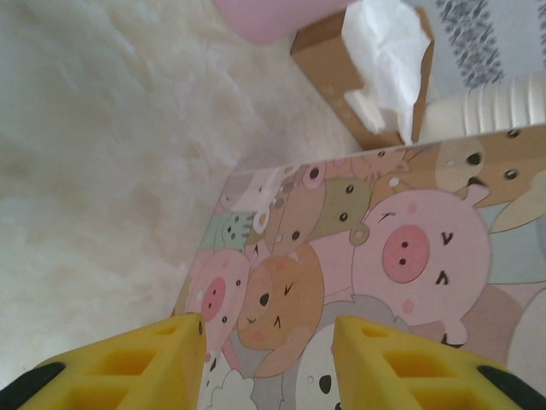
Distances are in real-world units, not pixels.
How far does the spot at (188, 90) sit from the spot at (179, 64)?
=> around 1.9 cm
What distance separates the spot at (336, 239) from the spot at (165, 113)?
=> around 14.9 cm
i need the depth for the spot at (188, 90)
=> around 25.0 cm
